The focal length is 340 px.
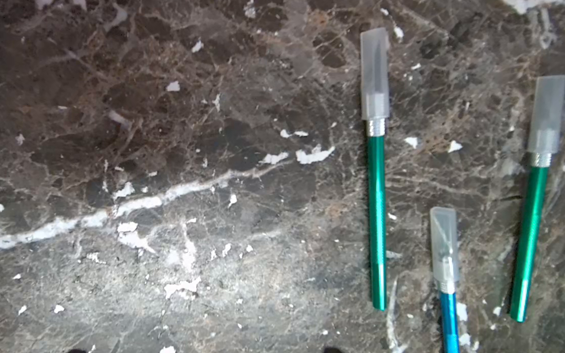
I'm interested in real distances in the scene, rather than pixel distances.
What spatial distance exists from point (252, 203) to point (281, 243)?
1.07 inches

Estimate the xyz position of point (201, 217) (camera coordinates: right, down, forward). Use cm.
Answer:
(-4.1, 1.9, 16.8)

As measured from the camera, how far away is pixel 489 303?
25.7 cm

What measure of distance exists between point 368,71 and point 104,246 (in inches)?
5.99

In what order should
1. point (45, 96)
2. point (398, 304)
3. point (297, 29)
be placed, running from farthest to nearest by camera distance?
point (398, 304), point (297, 29), point (45, 96)

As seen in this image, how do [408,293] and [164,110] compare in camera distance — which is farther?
[408,293]

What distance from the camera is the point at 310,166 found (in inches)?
7.41

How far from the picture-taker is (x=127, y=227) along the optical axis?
0.504ft

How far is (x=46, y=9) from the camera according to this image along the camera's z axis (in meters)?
0.12

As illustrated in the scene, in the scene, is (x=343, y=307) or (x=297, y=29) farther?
(x=343, y=307)

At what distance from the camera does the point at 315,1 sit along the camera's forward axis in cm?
17.3

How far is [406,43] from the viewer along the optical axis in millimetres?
198

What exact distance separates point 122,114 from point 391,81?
0.460 ft

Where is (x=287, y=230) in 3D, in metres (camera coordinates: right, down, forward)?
(0.001, 0.027, 0.189)

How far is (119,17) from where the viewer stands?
13.6 cm

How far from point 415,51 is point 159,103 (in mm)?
137

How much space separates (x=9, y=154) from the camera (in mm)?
127

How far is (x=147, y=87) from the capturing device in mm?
147

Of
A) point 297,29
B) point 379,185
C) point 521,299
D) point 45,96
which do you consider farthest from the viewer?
point 521,299

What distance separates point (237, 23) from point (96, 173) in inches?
3.67

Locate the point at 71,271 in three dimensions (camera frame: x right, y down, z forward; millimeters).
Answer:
(-101, 43, 146)

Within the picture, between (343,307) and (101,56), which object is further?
(343,307)

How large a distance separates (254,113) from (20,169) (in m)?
0.11
